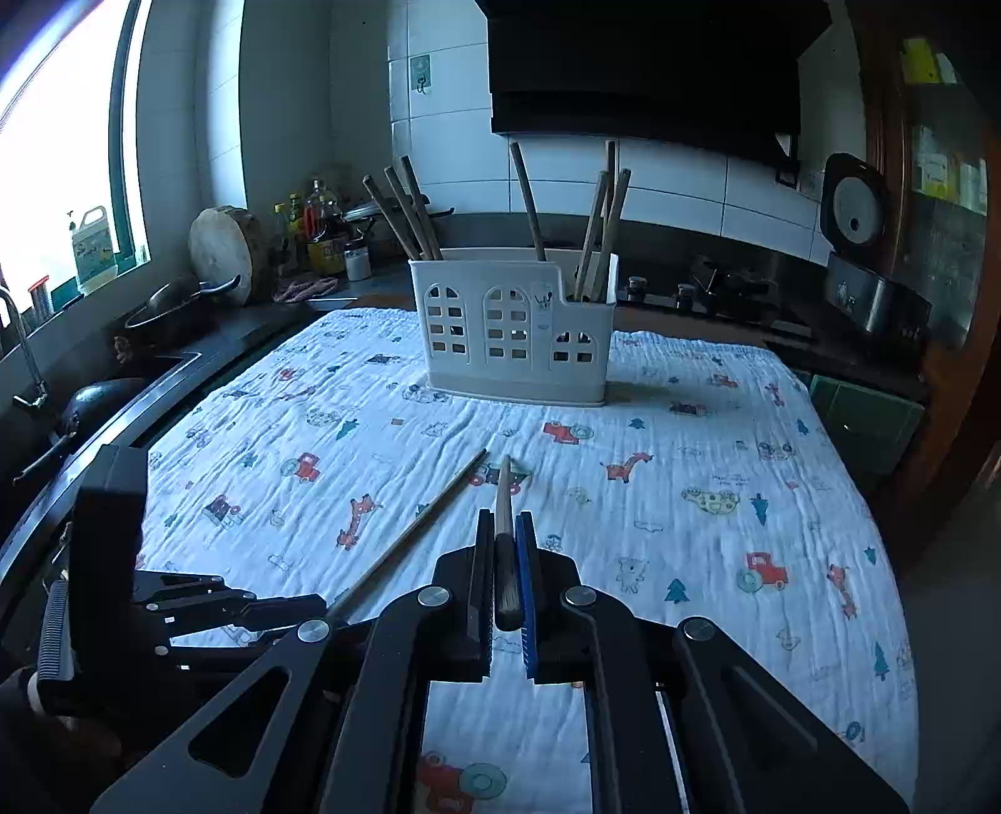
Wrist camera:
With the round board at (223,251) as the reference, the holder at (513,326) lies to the right in the picture.
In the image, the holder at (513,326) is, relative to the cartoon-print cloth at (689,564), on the left.
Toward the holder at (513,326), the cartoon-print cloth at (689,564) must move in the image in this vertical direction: up.
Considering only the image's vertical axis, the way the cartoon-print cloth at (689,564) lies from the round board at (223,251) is down.
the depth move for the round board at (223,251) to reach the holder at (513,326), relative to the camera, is closer
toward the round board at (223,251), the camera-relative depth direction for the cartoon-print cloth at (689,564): farther
